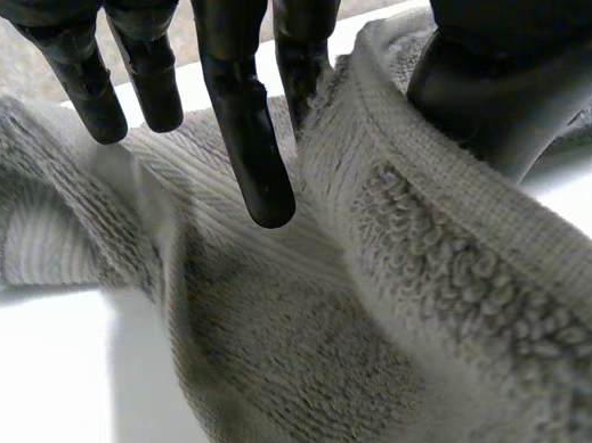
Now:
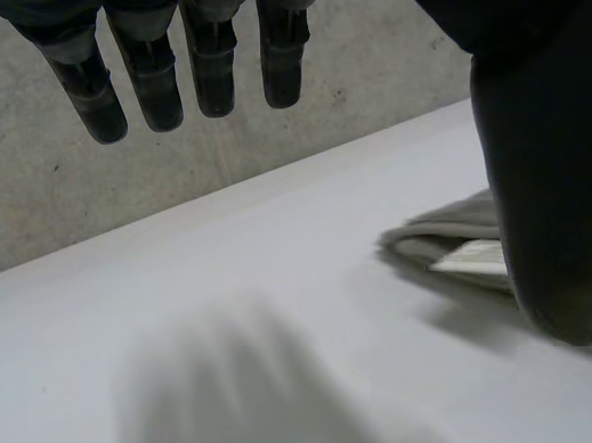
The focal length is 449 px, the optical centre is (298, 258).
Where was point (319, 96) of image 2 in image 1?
out of view
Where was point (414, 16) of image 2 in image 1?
out of view
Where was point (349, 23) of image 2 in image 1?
out of view
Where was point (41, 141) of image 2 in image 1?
out of view
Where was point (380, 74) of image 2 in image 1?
out of view
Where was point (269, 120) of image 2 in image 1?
out of view
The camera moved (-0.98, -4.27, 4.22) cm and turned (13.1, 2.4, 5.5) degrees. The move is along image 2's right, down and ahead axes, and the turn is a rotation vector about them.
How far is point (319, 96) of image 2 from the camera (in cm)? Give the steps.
In image 1: out of view, so can't triangulate
Depth by eye ≈ 69.4 cm
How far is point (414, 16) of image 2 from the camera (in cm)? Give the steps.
In image 1: out of view, so can't triangulate
Depth by eye ≈ 72.3 cm
